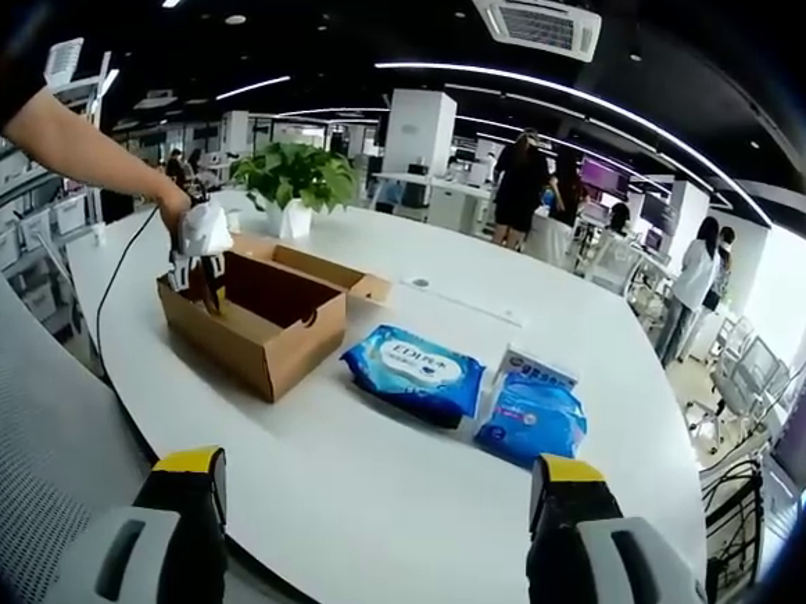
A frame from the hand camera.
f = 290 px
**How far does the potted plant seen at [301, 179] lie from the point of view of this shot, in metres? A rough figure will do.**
That's 0.74 metres.

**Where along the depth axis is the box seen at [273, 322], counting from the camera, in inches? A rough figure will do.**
Depth: 19 inches.

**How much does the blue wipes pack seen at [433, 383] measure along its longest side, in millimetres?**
Around 167 millimetres, longest side.

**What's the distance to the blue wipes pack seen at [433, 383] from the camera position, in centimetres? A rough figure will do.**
Roughly 34 centimetres from the viewpoint.

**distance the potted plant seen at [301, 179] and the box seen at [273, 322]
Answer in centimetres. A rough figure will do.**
roughly 49 centimetres

